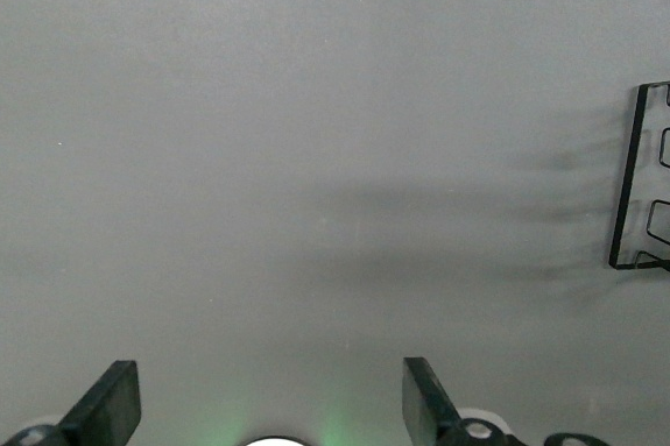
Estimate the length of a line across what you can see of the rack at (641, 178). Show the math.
True size: about 22.6 cm
Edge pixels: (639, 86), (639, 268)
Apparent size = 268 - 86 = 182 px
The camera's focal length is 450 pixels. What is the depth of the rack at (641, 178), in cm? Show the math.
Depth = focal length * true size / apparent size = 450 * 22.6 / 182 = 55.9 cm
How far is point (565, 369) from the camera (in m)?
0.623
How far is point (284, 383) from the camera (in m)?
0.634
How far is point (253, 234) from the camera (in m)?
0.562
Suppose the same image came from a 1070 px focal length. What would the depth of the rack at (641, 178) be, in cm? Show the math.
Depth = focal length * true size / apparent size = 1070 * 22.6 / 182 = 132.9 cm
